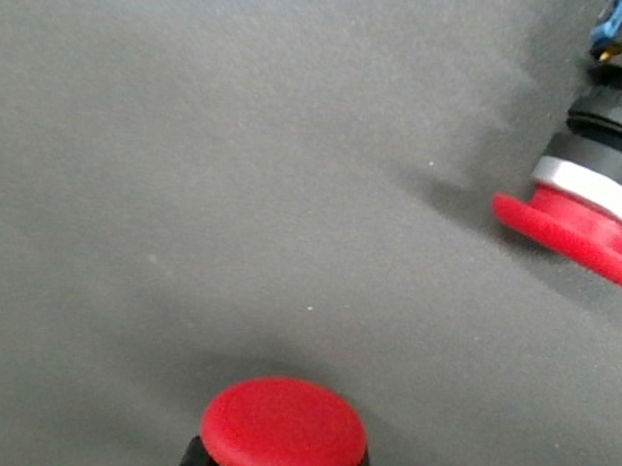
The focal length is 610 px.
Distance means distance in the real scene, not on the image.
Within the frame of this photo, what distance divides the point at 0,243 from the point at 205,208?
0.196ft

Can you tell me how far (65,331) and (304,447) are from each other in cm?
8.6

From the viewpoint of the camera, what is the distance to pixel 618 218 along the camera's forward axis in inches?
4.99

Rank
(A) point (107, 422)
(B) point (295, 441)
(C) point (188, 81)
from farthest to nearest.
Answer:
(A) point (107, 422) > (C) point (188, 81) > (B) point (295, 441)

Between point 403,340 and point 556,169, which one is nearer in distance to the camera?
point 556,169

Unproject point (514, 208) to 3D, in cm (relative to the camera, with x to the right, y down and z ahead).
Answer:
(4.5, -0.5, 13.5)

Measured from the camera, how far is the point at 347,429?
0.135 m

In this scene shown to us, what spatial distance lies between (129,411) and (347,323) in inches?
2.76

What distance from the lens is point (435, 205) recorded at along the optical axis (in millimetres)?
159

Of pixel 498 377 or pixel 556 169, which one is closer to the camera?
pixel 556 169

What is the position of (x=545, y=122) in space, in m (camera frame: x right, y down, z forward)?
(0.059, -0.028, 0.153)

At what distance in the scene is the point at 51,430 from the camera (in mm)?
181

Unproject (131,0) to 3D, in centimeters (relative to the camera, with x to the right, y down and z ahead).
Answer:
(-4.5, -5.8, 15.5)

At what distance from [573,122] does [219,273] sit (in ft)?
0.315

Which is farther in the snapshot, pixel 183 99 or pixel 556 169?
pixel 183 99

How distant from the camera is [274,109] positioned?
15.8 cm

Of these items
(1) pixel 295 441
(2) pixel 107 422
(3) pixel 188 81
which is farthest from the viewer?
(2) pixel 107 422

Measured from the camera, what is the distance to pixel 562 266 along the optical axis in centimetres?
15.9

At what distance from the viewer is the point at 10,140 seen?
0.541 ft

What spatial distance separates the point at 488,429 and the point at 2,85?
0.162 m

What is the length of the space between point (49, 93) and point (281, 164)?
63mm

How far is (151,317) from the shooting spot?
0.171 meters

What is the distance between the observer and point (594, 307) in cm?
16.1
